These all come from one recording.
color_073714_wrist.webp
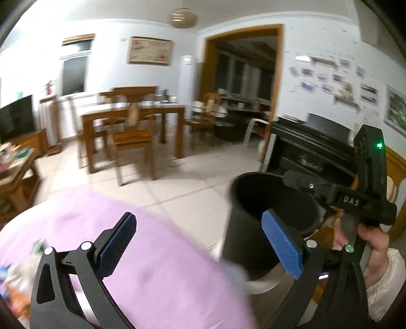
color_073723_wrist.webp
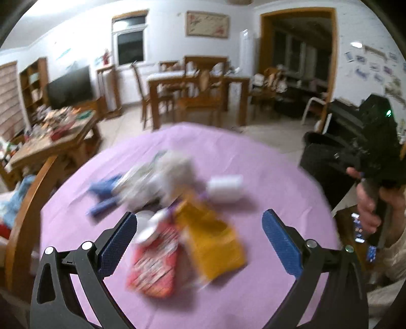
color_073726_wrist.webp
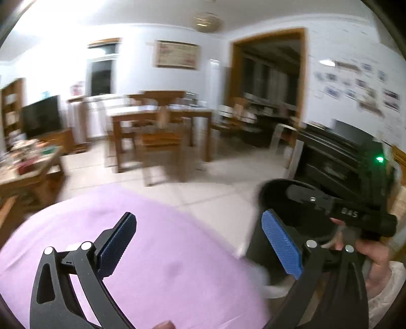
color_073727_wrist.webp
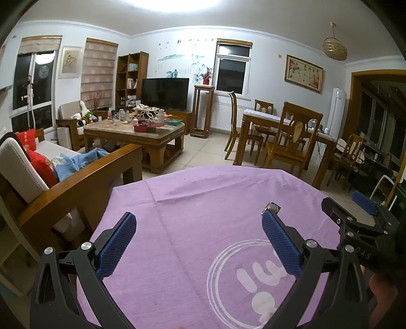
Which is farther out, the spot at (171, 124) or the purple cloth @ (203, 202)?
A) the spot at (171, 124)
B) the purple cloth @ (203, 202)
A
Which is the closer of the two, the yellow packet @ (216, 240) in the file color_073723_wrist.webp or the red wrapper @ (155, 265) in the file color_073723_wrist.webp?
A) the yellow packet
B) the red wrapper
B
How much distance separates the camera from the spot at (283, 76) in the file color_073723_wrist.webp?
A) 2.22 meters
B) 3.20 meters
B
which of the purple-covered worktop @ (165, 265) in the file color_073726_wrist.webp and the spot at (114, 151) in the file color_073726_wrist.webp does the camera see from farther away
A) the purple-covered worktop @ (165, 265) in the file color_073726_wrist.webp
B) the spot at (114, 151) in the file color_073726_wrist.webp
B
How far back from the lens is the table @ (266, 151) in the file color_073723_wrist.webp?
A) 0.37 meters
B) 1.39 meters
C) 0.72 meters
A
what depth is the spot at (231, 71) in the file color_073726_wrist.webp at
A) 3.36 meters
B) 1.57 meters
A
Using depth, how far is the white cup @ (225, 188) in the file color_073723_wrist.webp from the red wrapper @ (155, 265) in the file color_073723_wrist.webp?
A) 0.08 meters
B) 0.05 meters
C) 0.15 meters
C
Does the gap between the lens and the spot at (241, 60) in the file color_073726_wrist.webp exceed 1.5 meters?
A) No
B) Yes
B
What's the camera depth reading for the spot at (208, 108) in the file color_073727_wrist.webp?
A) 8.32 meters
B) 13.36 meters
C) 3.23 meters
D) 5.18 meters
C
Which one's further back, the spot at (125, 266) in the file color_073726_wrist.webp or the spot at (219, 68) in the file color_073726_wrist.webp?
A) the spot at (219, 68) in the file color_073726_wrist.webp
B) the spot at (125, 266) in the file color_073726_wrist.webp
A
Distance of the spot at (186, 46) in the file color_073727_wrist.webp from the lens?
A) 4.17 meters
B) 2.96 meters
B
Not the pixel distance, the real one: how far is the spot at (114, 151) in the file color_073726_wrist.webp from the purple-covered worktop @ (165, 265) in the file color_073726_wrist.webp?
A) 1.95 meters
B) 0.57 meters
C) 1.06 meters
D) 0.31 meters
A
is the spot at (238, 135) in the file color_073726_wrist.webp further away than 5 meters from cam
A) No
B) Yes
A
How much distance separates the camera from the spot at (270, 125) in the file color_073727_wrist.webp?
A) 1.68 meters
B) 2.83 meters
A
